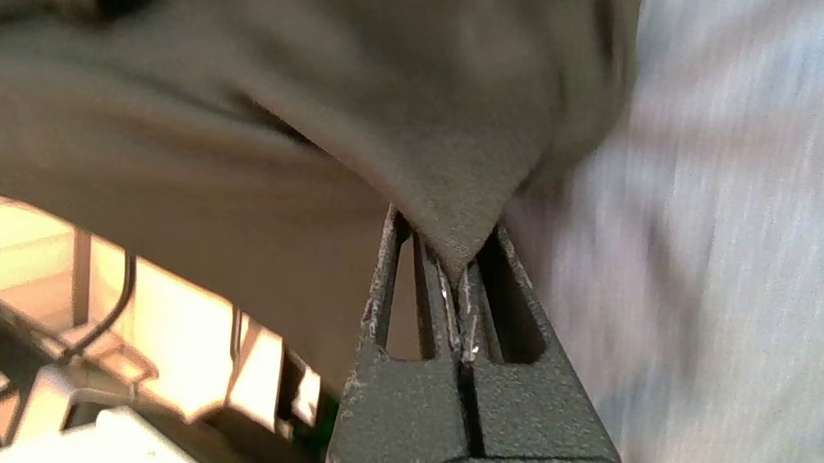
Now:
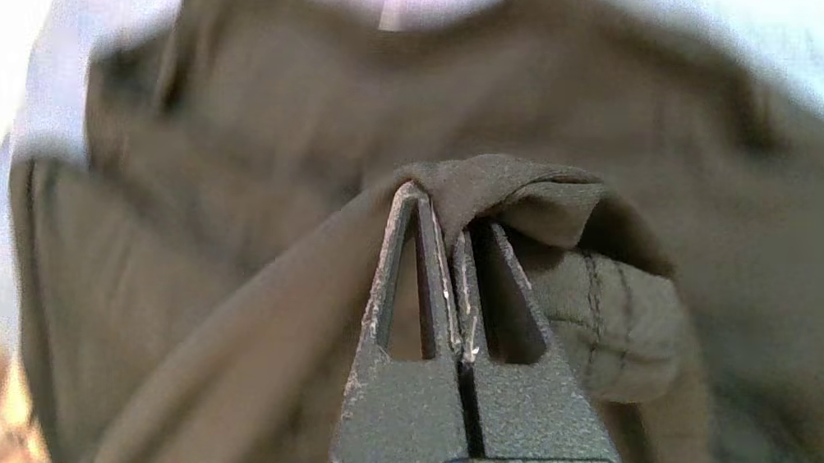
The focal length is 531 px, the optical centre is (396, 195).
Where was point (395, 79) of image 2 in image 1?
out of view
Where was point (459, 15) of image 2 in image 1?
out of view
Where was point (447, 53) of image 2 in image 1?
out of view
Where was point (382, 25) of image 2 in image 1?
out of view
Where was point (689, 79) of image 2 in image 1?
out of view
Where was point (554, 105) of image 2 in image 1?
out of view
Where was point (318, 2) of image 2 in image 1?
out of view
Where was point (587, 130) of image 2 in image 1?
out of view
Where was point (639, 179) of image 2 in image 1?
out of view
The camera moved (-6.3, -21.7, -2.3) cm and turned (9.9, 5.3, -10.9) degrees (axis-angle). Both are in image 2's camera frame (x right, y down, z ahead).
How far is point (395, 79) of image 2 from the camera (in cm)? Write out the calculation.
Same point in image 1: out of view, so can't triangulate
Estimated depth ≈ 23.2 cm
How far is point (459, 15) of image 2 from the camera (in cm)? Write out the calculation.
Same point in image 1: out of view, so can't triangulate
Estimated depth ≈ 22.5 cm
